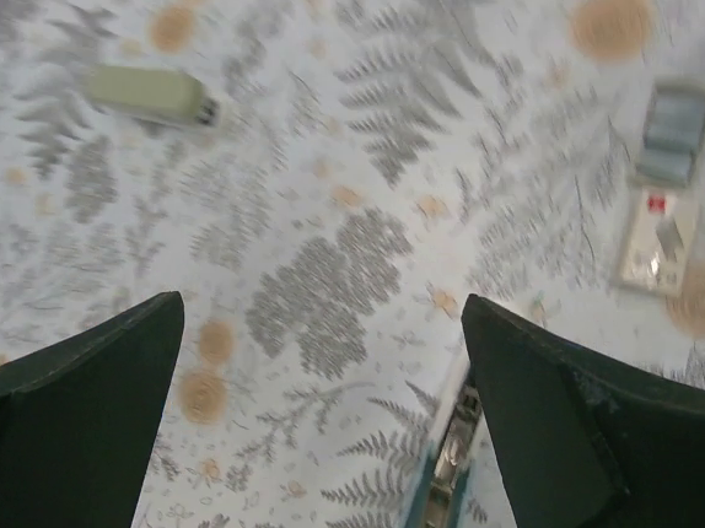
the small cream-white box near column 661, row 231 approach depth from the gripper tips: 9.2 cm
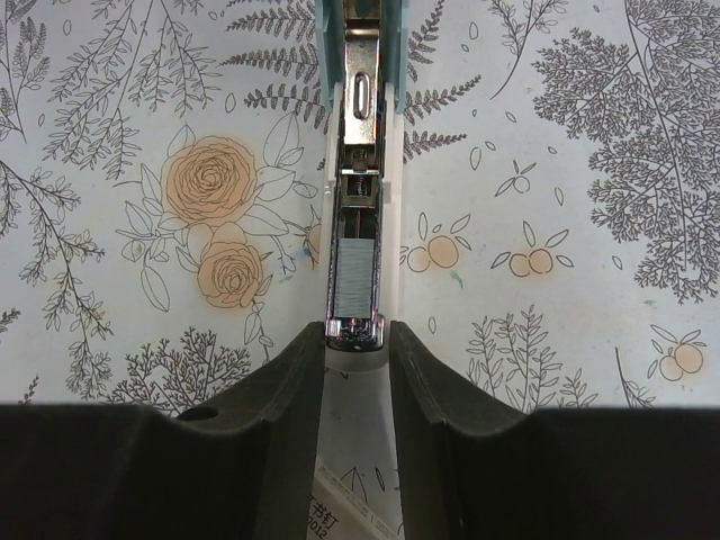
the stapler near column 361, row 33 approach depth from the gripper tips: 6.6 cm
